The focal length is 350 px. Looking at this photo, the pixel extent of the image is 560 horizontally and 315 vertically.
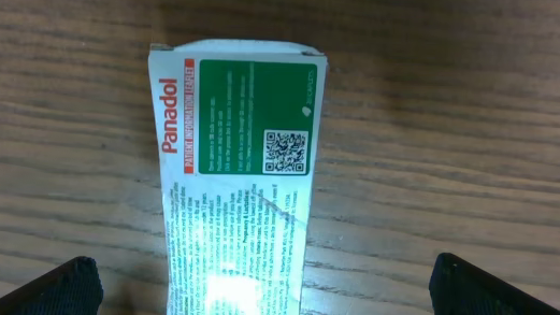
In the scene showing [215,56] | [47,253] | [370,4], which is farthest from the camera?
[47,253]

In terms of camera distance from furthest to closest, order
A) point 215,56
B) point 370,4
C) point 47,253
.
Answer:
1. point 47,253
2. point 370,4
3. point 215,56

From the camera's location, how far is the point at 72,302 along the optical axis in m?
0.08

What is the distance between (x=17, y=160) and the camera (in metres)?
0.13

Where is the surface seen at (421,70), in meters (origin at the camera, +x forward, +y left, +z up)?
(0.131, -0.052, 0.032)

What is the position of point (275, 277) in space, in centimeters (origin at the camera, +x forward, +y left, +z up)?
(11.8, 0.2, -4.0)

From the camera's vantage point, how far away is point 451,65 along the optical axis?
5.16 inches

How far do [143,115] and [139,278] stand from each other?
2.86 inches

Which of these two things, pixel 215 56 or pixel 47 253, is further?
pixel 47 253

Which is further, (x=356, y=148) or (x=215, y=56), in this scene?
(x=356, y=148)

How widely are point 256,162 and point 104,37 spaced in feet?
0.24

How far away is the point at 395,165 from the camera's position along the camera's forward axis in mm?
141

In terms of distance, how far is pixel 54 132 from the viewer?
13.1 centimetres

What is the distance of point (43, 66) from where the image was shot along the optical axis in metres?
0.12

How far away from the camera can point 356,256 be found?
151 mm

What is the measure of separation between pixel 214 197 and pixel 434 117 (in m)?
0.09

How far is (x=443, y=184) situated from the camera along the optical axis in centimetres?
14.4

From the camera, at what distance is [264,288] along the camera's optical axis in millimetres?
119

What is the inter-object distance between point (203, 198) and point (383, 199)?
7.5cm

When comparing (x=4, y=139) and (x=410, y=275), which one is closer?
(x=4, y=139)

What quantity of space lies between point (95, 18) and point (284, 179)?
0.09m

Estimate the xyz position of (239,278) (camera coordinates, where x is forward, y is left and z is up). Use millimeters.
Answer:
(117, 14, -41)

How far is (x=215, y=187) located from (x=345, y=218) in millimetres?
63
